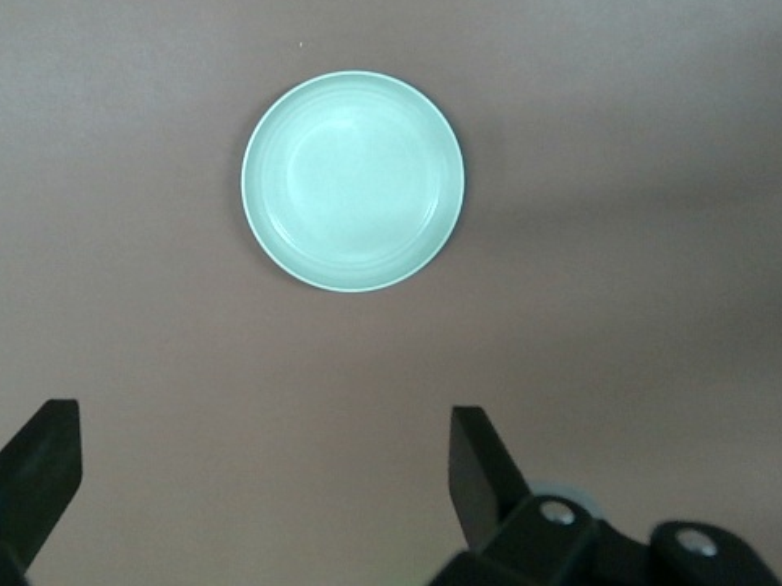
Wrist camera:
Prompt: Check whether the pale green plate measures more than 400 millimetres from side to side. Return a boolean.
Response: false

